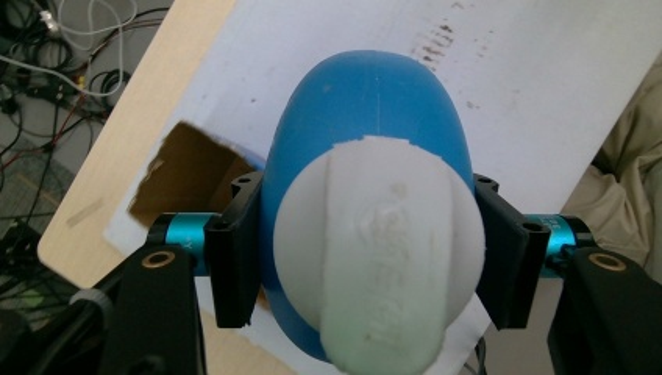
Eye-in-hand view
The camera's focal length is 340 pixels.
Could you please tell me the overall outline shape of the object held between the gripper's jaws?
It has a rounded, elongated oval shape.
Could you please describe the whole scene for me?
A black gripper with turquoise rings is holding a rounded blue object with a white top over a table. The table has a light wood surface partly covered by a white sheet, with an open cardboard box on it. Tangled cables lie on the floor at the left, and some beige fabric is visible at the right.
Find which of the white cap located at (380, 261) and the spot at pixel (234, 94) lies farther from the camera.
The spot at pixel (234, 94)
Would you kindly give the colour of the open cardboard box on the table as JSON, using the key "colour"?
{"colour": "brown"}
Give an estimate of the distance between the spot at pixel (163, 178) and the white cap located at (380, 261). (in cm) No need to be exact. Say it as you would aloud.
Thirty-three centimetres
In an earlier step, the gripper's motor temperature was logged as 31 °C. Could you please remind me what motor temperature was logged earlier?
It was 31 °C.
